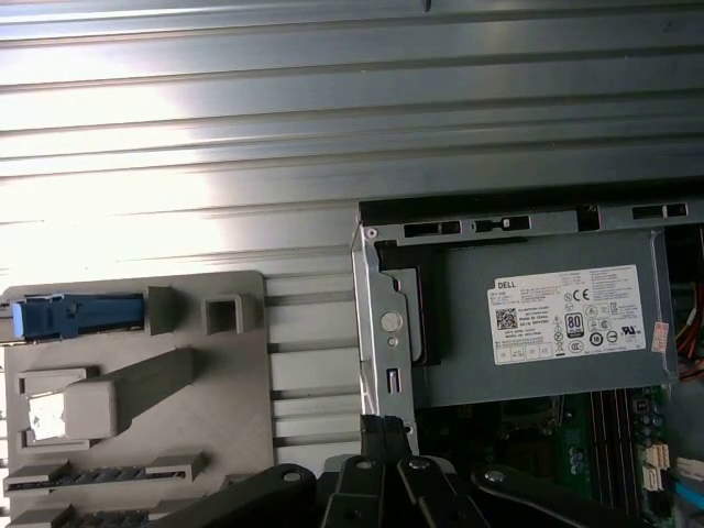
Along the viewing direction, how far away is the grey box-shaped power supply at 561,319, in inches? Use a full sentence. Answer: From the lens, the grey box-shaped power supply at 561,319 is about 8.5 in away.
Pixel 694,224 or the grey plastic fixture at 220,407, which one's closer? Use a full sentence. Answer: Comparing the grey plastic fixture at 220,407 and pixel 694,224, the smaller distance from the camera belongs to pixel 694,224.
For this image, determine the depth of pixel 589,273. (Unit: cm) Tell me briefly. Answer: Measured from the camera, pixel 589,273 is 21.7 cm away.
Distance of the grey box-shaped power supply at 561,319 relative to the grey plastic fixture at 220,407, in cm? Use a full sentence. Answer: The grey box-shaped power supply at 561,319 lies at a distance from the grey plastic fixture at 220,407 of about 27.5 cm.
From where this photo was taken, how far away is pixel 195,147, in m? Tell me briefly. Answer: The depth of pixel 195,147 is 0.374 m.
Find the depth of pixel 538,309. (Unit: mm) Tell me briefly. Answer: From the lens, pixel 538,309 is about 216 mm away.
